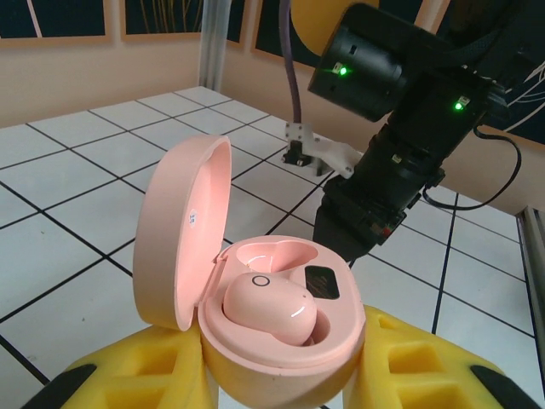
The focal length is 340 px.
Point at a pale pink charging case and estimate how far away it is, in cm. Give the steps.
Position in the image: (167, 300)
Opposite edges: (148, 189), (339, 391)
Apparent span = √((339 - 148)² + (391 - 189)²) = 278 px
True span ≈ 5.6 cm
Distance = focal length · true span / apparent span = 340 · 5.6 / 278 = 6.8 cm
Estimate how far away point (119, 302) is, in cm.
28.5
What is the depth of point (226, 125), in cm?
63.3
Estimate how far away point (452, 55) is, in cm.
21.7
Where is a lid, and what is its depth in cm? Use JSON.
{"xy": [182, 219], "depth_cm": 5.9}
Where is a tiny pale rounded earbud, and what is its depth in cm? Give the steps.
Position in the image: (267, 302)
Opposite edges: (228, 288), (315, 322)
Apparent span = √((315 - 228)² + (322 - 288)²) = 93 px
True span ≈ 2.0 cm
Distance = focal length · true span / apparent span = 340 · 2.0 / 93 = 7.3 cm
